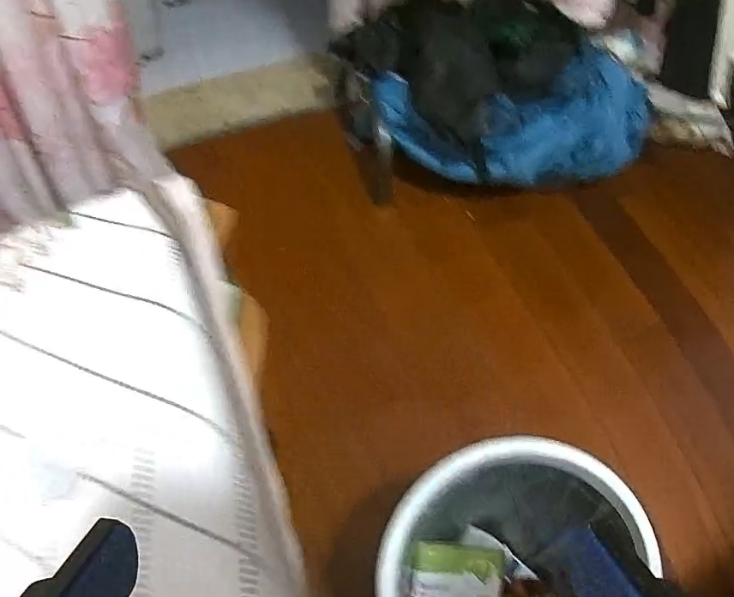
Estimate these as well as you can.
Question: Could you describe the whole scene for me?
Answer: A reddish-brown wooden floor runs through a room, with a white, dark-striped cloth covering a surface on the left and pink floral fabric above it. A round white-rimmed bin with a green and white packet inside stands at the bottom. At the back there is a heap of blue and black material, and dark gripper tips show at the lower edge.

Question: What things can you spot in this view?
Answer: Wooden floor, round bin, white striped cloth, floral fabric, blue and black pile, gripper tips

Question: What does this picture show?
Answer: It shows a slightly blurry indoor view from above of a wooden floor between a cloth-covered surface, a bin and a dark and blue heap.

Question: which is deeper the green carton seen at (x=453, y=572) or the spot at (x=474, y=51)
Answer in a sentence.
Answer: Seen from the camera, of the green carton seen at (x=453, y=572) and the spot at (x=474, y=51) the further one is the spot at (x=474, y=51).

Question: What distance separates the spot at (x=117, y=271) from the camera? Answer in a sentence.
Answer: The spot at (x=117, y=271) has a depth from the camera of 32.7 centimeters.

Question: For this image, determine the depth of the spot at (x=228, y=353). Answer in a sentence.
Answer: Looking through the camera, the spot at (x=228, y=353) is about 33.8 centimeters away.

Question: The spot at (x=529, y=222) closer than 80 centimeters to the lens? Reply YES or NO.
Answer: NO

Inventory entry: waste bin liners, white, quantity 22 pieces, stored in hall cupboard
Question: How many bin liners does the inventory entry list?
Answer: The entry lists 22 pieces.

